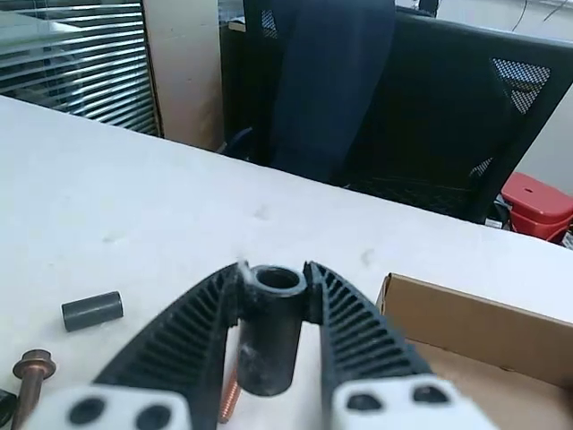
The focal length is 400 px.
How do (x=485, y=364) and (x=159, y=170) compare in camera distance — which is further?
(x=159, y=170)

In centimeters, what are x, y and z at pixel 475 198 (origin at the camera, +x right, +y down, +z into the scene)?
(33.4, -3.1, 74.7)

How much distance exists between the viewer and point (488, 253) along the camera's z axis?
0.419 meters

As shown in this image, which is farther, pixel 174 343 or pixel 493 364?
pixel 493 364

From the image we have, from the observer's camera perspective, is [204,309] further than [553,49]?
No

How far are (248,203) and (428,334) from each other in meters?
0.224

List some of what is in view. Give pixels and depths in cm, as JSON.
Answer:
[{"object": "sleeve", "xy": [267, 336], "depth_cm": 12.2}]

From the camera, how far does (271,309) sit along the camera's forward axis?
0.386ft

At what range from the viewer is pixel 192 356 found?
0.090 metres

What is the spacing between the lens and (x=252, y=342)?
124mm

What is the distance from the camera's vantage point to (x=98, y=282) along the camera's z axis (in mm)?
304

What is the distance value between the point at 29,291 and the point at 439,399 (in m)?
0.300

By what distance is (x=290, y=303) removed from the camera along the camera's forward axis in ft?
0.388

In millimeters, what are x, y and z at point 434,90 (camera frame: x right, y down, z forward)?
(212, -190, 615)

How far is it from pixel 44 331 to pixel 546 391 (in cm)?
33.8

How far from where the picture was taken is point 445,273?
376mm

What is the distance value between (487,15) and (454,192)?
1554 millimetres

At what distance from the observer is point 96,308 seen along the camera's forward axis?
0.855 feet
